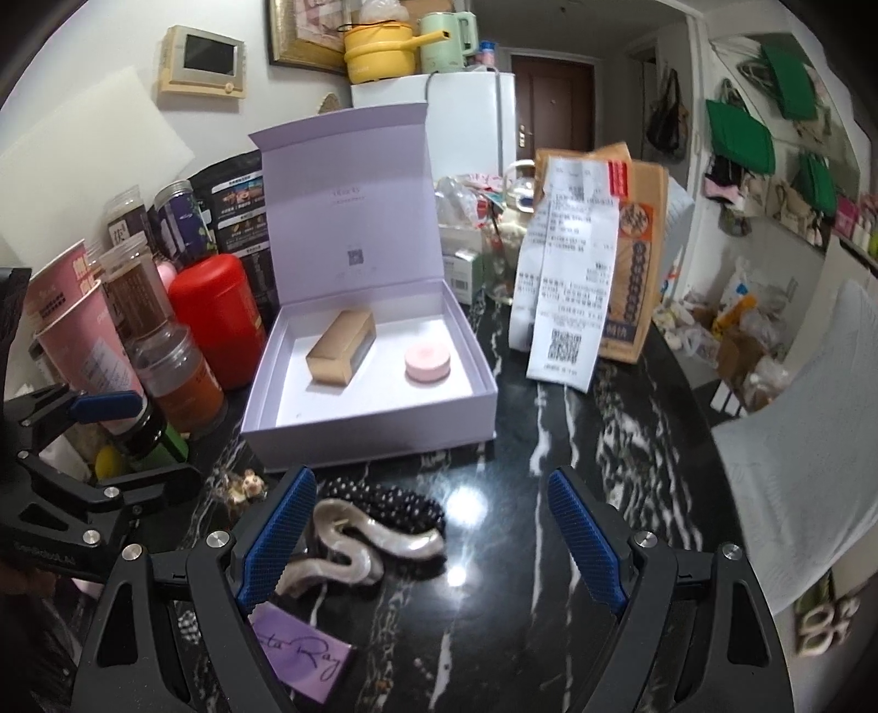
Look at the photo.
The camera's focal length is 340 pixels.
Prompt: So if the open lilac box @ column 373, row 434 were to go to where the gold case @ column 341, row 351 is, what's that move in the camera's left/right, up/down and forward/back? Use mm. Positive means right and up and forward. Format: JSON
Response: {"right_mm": -49, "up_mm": 73, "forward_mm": 76}

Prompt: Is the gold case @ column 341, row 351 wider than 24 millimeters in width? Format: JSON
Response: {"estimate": true}

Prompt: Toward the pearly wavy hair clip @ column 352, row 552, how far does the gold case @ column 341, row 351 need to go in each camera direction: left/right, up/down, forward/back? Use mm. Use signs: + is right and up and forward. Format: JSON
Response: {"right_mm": 45, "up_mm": -140, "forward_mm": -155}

